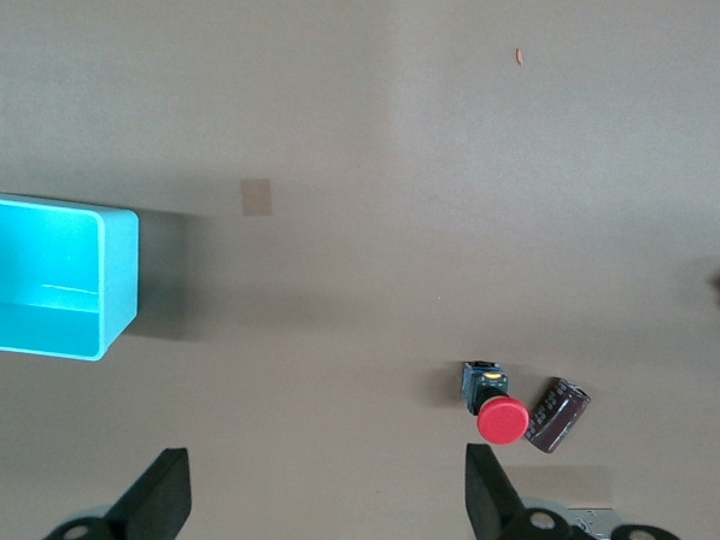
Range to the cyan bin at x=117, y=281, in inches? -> Looks like 13.6 inches.
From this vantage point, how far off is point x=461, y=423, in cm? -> That's 42.5 centimetres.
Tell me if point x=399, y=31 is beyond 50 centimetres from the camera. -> no
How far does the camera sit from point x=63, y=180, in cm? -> I'd say 37.0 centimetres.
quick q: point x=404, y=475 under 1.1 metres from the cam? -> yes
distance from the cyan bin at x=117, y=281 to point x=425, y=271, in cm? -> Around 23.9 centimetres.
